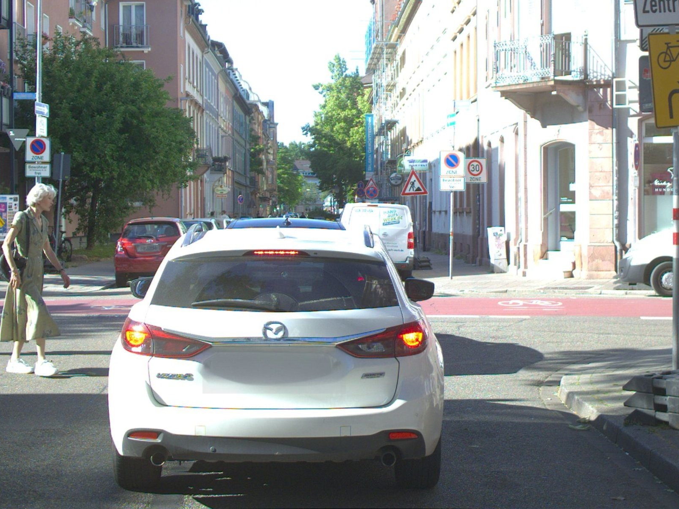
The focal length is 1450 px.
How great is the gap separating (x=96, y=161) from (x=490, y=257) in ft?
40.3

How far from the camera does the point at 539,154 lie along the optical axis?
3284cm

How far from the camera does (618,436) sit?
398 inches

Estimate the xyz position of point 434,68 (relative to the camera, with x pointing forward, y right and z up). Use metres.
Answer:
(65.42, 4.27, 8.35)

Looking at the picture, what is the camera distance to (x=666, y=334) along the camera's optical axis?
59.6 ft

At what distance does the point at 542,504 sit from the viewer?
779cm

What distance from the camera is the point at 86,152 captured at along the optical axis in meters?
43.0

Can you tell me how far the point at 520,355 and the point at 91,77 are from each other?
3158 centimetres

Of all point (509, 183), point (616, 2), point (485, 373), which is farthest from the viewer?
point (509, 183)

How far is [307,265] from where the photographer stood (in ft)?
24.8

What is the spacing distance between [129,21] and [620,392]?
2423 inches

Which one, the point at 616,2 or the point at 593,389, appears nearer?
the point at 593,389

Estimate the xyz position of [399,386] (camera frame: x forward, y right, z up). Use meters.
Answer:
(7.27, 0.30, -0.66)

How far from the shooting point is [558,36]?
32.4 metres

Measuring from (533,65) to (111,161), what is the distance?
16.5 metres

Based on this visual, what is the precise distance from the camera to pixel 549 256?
3266cm

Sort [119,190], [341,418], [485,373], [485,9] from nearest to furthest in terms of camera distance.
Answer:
[341,418]
[485,373]
[485,9]
[119,190]

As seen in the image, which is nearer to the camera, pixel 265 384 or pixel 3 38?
pixel 265 384

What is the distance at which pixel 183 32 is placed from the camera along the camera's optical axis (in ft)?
232

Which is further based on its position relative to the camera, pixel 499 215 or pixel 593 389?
pixel 499 215

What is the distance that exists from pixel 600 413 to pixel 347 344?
4218mm

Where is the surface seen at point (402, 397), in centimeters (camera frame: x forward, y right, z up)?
(733, 32, -72)

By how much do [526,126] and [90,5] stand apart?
3096cm
